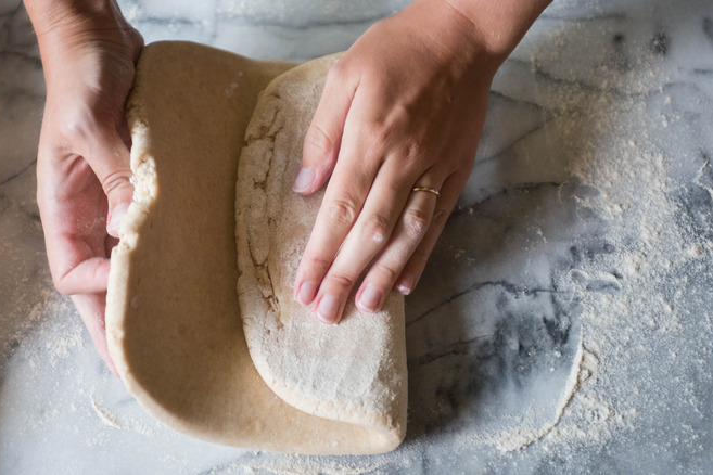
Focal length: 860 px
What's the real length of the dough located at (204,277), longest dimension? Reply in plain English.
Around 21.5 cm, longest side.

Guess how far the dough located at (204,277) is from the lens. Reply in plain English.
43.4 cm, roughly.

